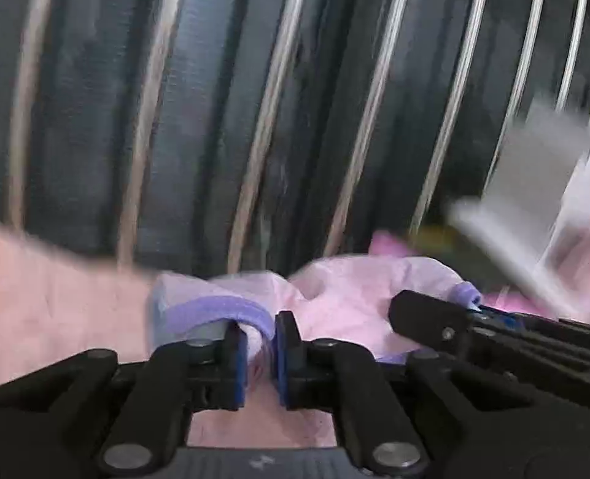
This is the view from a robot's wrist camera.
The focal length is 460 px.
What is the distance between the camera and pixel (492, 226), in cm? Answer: 58.5 centimetres or so.
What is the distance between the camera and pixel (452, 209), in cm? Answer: 64.1 centimetres or so.
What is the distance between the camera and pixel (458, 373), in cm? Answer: 8.9 centimetres or so.
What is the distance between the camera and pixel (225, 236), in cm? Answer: 56.6 centimetres or so.
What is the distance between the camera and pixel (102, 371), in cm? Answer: 8.1 centimetres or so.
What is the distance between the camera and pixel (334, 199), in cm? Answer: 59.0 centimetres or so.
